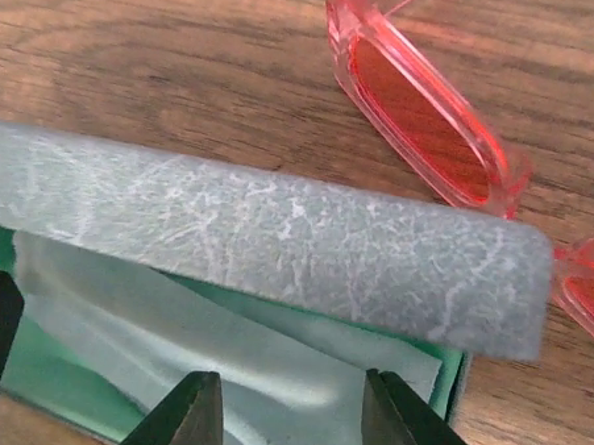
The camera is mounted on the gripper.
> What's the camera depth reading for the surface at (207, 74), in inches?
6.6 in.
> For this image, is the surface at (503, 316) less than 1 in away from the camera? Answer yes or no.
No.
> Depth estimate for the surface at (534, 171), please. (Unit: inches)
5.6 in.
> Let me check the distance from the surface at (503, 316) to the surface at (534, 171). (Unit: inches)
3.6 in.
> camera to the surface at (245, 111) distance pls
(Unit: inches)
6.4 in.
